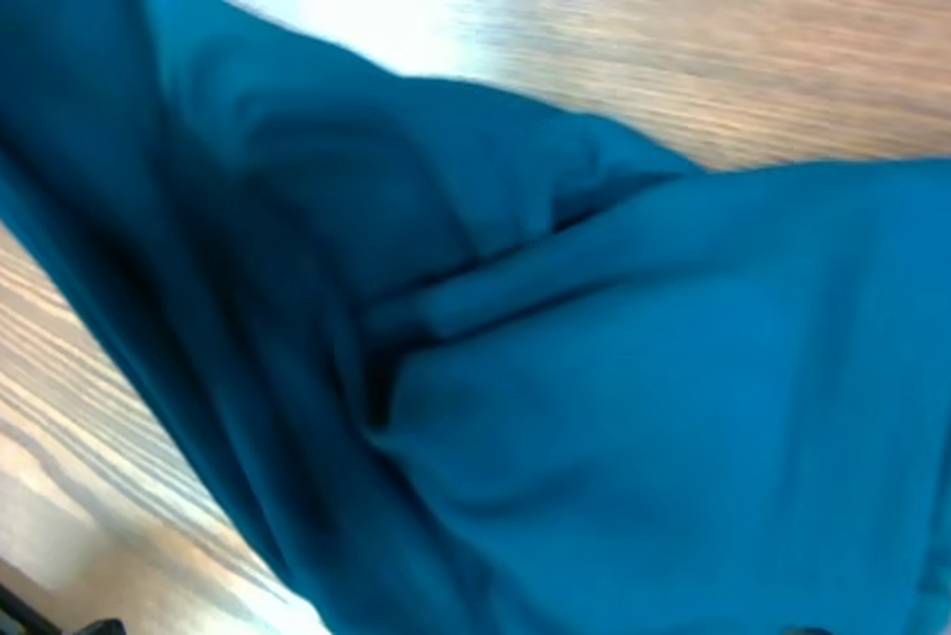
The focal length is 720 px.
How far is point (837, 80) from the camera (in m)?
0.252
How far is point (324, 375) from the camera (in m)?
0.339
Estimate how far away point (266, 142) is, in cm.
34.4
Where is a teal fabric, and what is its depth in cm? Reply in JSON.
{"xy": [587, 390], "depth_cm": 28.1}
